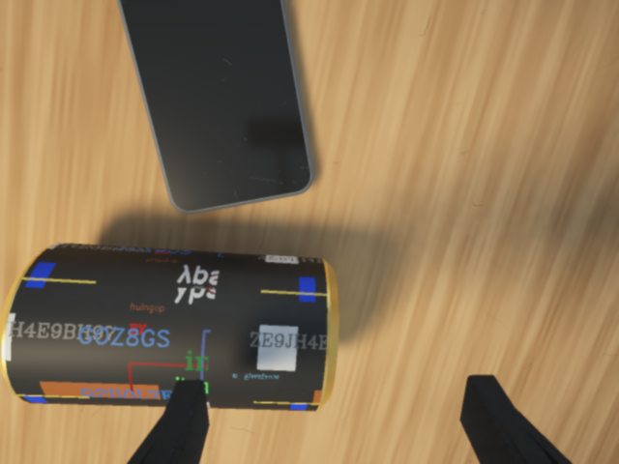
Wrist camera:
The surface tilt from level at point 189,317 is 33°.
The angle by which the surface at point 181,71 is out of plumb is 90°.
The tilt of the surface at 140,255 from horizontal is 82°.
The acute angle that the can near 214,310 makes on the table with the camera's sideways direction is 5°.
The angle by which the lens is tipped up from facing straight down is 14°.
